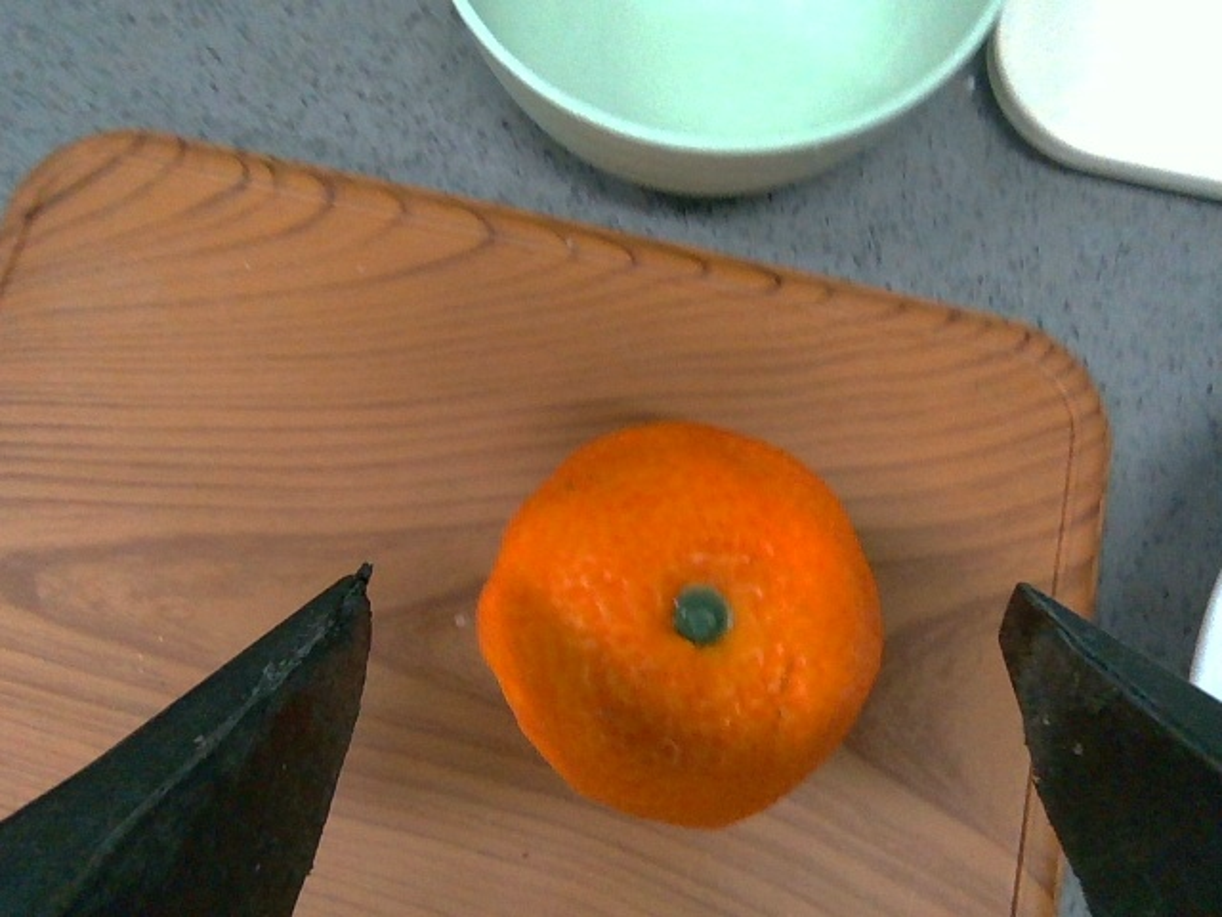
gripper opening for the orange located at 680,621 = 6.3 centimeters
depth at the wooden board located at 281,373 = 19.4 centimeters
